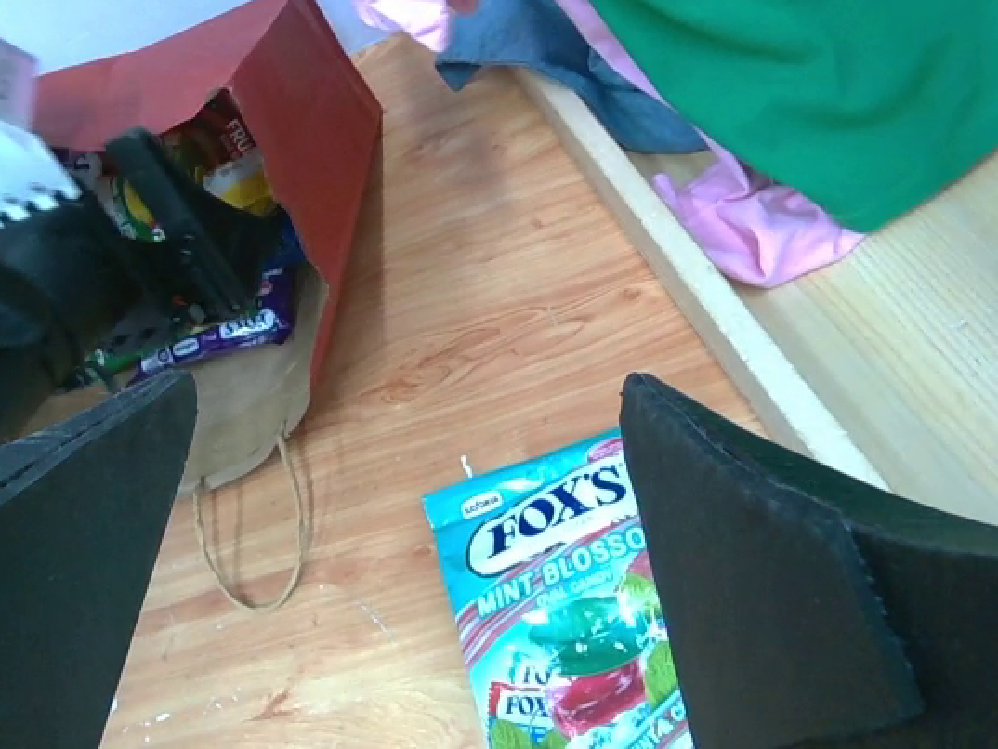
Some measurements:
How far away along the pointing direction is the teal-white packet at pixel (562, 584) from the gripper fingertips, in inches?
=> 1.2 inches
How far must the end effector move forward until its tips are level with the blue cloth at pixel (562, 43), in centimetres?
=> 33.3 centimetres
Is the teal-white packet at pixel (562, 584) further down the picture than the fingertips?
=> yes
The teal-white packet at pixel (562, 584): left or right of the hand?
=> right
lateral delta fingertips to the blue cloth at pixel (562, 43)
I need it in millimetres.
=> 86 millimetres to the right
